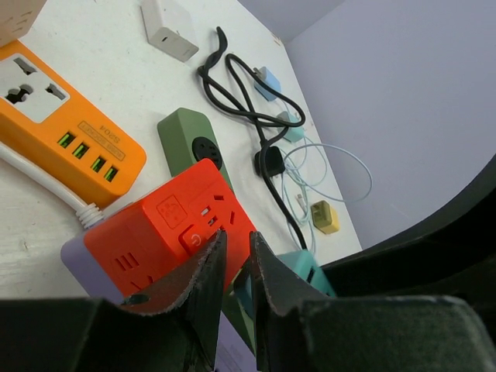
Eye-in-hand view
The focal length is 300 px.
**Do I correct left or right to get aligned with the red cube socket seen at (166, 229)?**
Left.

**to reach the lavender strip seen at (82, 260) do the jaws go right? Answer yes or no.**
No.

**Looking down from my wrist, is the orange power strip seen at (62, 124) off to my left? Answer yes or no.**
Yes.

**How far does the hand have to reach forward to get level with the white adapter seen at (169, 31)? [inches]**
10.1in.

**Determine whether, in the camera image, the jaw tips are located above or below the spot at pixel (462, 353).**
Above.

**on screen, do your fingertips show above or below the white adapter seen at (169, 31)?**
Below.

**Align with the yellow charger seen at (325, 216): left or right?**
Right.

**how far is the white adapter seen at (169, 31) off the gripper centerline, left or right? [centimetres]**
7.9cm left.

